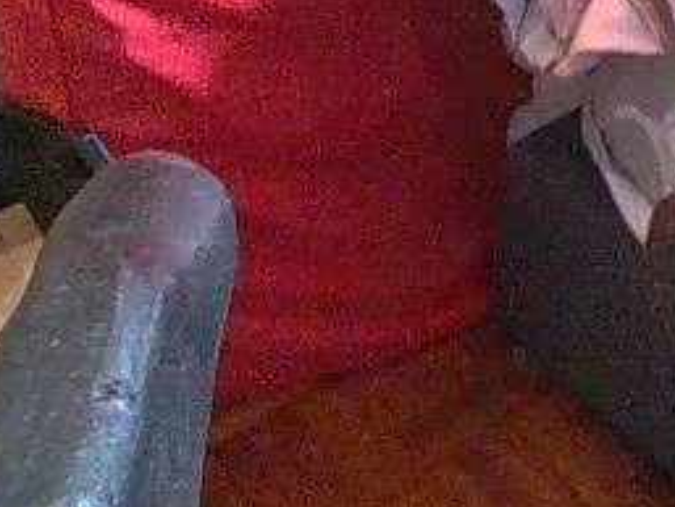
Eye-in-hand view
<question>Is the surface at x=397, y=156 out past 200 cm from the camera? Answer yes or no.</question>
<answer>no</answer>
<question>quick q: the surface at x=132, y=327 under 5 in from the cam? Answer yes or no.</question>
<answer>yes</answer>
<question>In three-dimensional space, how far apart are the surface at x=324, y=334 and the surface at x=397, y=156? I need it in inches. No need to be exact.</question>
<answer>6 in</answer>
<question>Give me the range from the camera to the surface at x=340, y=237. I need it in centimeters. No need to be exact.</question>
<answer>84 cm</answer>
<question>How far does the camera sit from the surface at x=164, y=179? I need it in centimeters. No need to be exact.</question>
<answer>10 cm</answer>
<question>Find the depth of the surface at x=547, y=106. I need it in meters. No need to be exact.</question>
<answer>0.77 m</answer>
